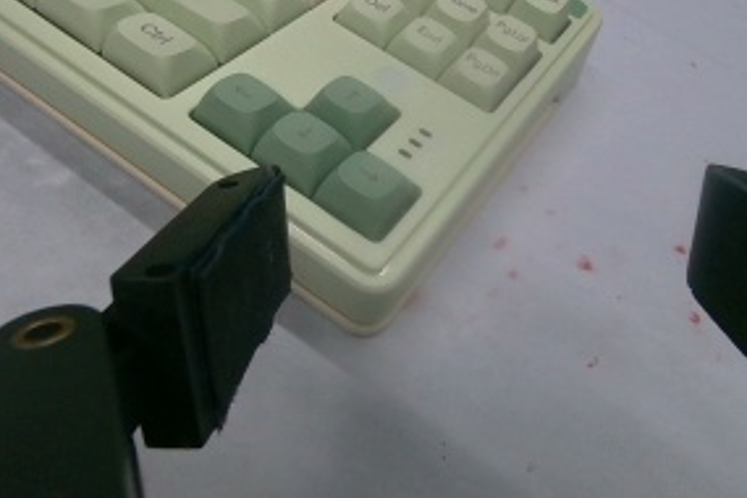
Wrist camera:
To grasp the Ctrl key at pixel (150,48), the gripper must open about 22 mm.
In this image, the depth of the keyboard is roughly 157 mm.
